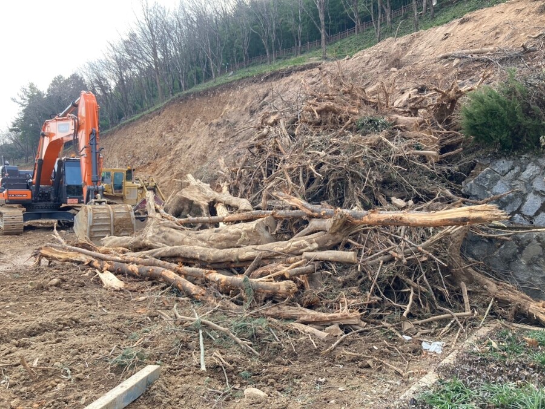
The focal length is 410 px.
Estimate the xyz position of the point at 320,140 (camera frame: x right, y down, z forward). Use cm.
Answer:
(89, -119, 760)

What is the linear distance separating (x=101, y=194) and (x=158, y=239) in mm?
4496

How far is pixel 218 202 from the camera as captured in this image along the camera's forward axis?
27.1 ft

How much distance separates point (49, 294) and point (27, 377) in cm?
242

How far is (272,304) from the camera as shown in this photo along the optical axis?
15.9 feet

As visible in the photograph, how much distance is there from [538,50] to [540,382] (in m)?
7.80

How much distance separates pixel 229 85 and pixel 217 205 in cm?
1767

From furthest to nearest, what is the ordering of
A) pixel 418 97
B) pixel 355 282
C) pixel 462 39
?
pixel 462 39
pixel 418 97
pixel 355 282

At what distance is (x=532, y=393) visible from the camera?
113 inches

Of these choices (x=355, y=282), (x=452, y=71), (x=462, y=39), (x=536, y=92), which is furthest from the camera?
(x=462, y=39)

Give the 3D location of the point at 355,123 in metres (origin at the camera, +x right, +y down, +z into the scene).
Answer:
(1.56, -1.54, 7.78)

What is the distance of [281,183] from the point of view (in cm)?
743

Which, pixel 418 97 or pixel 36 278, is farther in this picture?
pixel 418 97

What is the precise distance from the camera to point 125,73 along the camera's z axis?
4378 centimetres

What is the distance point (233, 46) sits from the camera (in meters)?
38.8

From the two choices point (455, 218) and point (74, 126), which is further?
point (74, 126)

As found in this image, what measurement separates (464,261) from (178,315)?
3.98 meters

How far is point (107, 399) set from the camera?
2859mm

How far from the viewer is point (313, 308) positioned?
16.1ft

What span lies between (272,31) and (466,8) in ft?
59.7

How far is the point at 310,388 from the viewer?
346 cm

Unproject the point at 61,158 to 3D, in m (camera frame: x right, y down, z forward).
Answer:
(-6.32, -1.37, 12.33)

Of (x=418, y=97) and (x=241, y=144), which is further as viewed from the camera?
(x=241, y=144)
